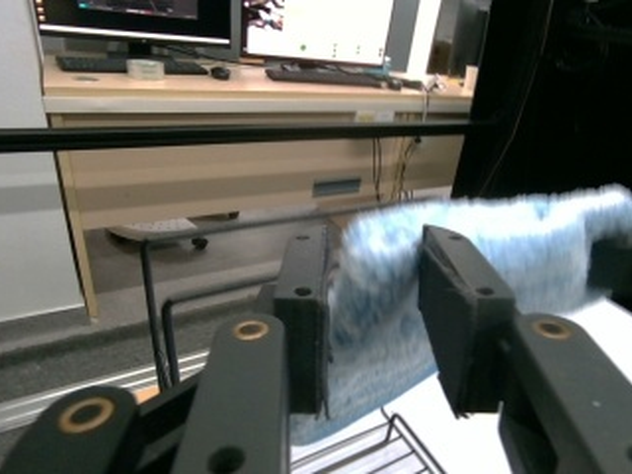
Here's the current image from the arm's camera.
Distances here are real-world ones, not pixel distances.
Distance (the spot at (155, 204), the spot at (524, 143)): 1.28 m
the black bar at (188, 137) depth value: 0.98 m
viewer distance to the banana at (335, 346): no banana in view
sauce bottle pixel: sauce bottle not found
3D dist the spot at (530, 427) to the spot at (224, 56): 1.82 m
